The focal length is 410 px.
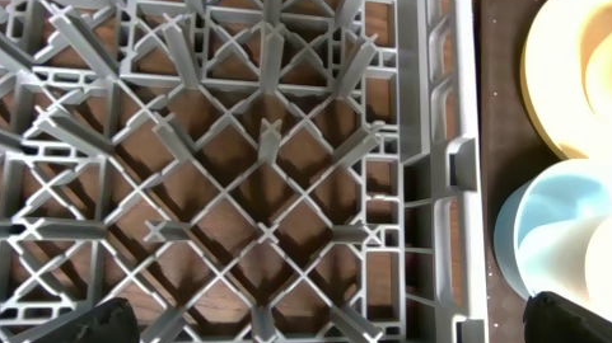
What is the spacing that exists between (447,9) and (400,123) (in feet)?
0.274

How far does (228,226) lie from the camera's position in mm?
289

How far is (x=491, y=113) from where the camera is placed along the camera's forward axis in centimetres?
33.2

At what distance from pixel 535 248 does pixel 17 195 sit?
0.351 m

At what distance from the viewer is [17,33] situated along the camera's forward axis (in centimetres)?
28.5

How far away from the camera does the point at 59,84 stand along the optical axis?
10.92 inches

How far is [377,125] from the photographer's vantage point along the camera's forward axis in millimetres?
285

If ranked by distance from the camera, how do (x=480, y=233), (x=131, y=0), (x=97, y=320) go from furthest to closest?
(x=131, y=0) → (x=480, y=233) → (x=97, y=320)

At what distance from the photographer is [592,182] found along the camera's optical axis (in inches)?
11.40

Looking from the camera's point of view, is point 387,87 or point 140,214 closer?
point 140,214

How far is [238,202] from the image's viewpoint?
0.958ft

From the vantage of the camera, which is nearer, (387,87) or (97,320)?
(97,320)

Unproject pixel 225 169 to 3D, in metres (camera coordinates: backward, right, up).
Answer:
(-0.294, -0.056, 0.001)

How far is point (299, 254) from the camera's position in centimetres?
29.3

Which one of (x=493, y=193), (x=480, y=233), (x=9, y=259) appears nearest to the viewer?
(x=480, y=233)

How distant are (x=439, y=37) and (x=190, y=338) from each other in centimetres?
25.4

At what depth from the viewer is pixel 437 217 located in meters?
0.248

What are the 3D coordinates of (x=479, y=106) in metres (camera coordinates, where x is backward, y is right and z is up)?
(-0.332, 0.143, 0.054)

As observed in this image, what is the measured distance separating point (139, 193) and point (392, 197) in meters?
0.170

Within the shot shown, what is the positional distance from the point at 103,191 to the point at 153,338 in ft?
0.329

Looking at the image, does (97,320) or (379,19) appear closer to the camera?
(97,320)

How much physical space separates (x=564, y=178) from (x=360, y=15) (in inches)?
7.71

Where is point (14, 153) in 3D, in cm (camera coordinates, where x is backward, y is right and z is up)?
(-26.4, -18.0, 1.1)
